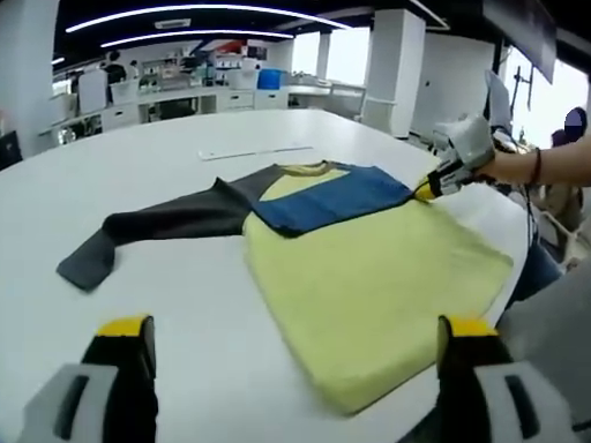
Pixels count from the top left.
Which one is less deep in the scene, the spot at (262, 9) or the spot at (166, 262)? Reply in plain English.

The spot at (166, 262) is closer.

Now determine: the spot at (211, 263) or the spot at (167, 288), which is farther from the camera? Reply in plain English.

That would be the spot at (211, 263).

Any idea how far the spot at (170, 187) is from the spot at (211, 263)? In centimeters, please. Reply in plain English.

Roughly 22.2 centimetres in a straight line.

